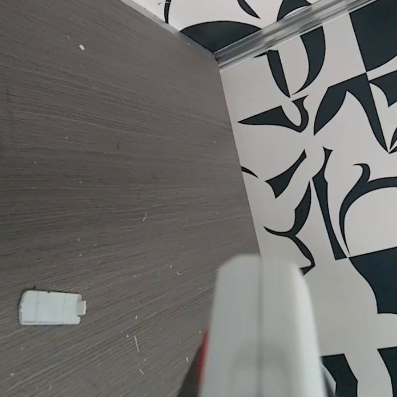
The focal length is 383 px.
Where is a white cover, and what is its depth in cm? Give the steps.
Pixel: (50, 307)
Endpoints: (19, 307), (86, 307)
Span in the image = 86 - 19 = 67 px
Real span ≈ 5.9 cm
Distance = focal length * real span / span in the image = 383 * 5.9 / 67 = 33.7 cm
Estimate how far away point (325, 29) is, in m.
0.83
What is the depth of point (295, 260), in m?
0.81
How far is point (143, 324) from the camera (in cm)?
43.5
